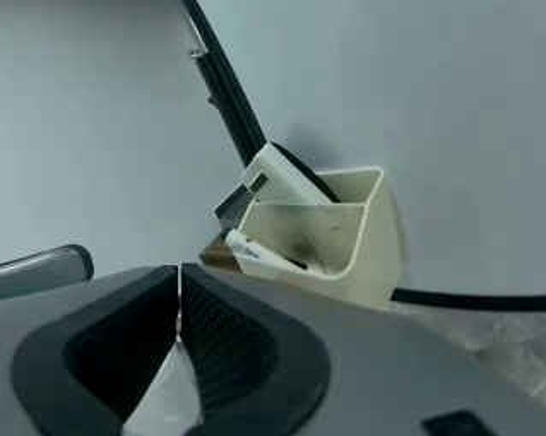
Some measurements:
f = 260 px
If I'm looking through this camera, how far away is point (x=225, y=98)?
A. 16.6 centimetres B. 25.8 centimetres
B
Tell me the distance from the viewpoint to the white marker near (x=269, y=253).
A. 22.2 centimetres B. 42.7 centimetres
A
Give the 3D distance separating point (x=29, y=284) and the cream holder near (x=360, y=250).
A. 2.3 centimetres B. 9.5 centimetres C. 4.6 centimetres D. 19.5 centimetres
D
Distance from camera to the dark-edged eraser near (x=276, y=178) minus distance to the cream holder near (x=360, y=250): what is it?
A. 7.8 centimetres B. 3.7 centimetres
B
I'd like the distance from the camera to point (x=189, y=229).
A. 700.9 centimetres B. 95.8 centimetres C. 361.0 centimetres D. 185.9 centimetres
D
please estimate depth for point (x=93, y=147)
A. 122.7 centimetres B. 56.0 centimetres C. 37.9 centimetres D. 82.9 centimetres
A
